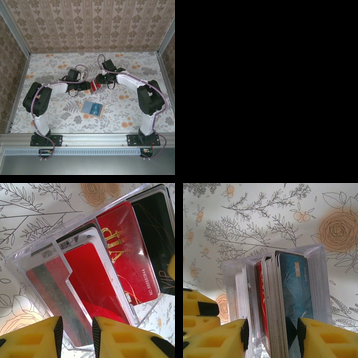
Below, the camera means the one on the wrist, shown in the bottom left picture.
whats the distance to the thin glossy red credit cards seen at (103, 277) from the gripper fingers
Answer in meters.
About 0.034 meters.
